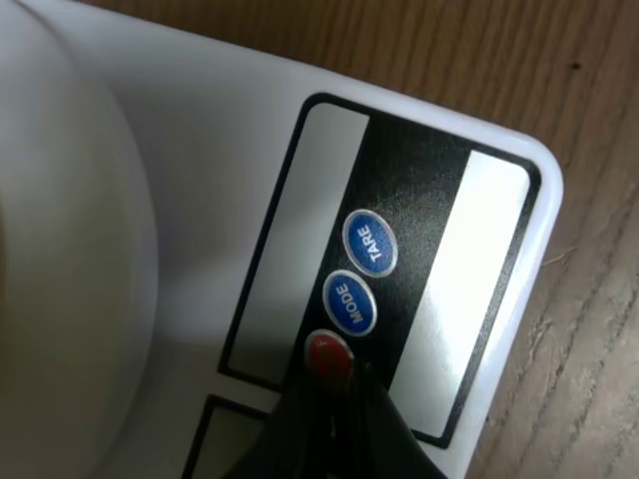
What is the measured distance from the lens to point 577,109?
10.4 cm

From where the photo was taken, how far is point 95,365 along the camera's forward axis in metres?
0.094

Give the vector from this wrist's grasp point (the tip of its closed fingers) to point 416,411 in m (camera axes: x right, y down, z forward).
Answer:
(0.018, 0.005, 0.000)

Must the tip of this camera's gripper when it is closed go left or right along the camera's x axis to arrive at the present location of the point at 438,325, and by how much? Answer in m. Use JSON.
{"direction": "right", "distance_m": 0.023}

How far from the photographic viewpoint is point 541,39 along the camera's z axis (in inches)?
4.20

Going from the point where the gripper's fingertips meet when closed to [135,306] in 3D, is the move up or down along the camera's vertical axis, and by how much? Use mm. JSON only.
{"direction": "up", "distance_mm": 19}

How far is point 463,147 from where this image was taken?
93 millimetres

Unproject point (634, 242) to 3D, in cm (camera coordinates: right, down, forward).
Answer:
(7.7, 0.1, 10.1)

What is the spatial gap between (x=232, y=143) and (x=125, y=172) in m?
0.024

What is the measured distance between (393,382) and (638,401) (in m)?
0.061

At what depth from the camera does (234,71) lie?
9.9 cm

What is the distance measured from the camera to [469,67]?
0.110m

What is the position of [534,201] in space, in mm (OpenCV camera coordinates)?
(47, -8, 92)

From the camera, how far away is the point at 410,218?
0.095 metres

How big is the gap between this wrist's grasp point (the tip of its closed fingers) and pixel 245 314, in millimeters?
26

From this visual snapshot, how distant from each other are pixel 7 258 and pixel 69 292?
1.4 centimetres

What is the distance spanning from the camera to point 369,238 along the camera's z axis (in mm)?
95

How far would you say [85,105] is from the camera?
9.5cm

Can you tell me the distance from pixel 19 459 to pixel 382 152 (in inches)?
4.07

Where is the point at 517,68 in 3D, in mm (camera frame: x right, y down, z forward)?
(51, -44, 108)

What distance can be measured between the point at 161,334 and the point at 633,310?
4.41 inches
